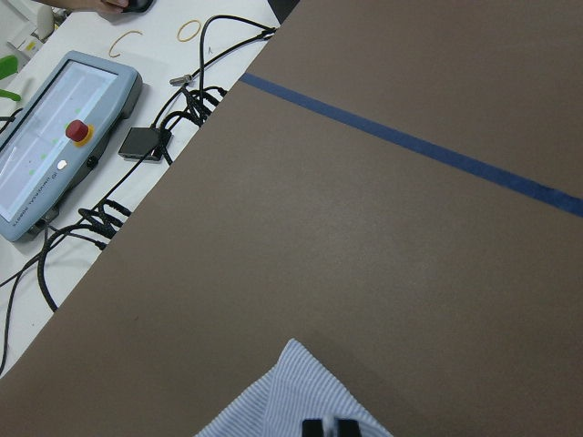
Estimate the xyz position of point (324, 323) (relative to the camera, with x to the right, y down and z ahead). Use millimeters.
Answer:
(20, 65, 256)

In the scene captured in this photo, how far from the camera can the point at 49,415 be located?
0.311m

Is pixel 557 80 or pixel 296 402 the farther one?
pixel 557 80

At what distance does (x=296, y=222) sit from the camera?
0.297 meters

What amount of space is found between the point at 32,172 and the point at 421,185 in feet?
1.875

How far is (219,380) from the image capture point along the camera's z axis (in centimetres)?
26.8

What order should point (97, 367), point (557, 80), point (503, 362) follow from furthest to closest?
point (97, 367) → point (557, 80) → point (503, 362)

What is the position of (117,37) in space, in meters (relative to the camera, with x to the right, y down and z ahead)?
(-0.310, -0.318, 0.746)

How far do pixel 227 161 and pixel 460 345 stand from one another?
0.224 meters

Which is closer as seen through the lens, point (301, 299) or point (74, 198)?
point (301, 299)

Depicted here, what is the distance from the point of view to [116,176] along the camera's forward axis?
57.0 centimetres

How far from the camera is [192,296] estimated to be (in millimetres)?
306

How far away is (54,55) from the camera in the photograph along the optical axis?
0.821 m

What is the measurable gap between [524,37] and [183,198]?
0.280 meters

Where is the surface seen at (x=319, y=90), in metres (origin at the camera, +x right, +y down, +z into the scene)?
(0.022, -0.104, 0.344)

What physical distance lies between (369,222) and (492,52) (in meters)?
0.149

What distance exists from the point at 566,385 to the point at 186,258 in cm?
25.0

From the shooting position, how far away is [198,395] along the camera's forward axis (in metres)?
0.269

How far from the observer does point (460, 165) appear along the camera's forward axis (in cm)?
26.5

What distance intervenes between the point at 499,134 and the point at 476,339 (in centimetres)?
12.8

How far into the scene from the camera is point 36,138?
642mm

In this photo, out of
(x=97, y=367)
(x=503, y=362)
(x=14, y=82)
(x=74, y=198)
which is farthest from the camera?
(x=14, y=82)
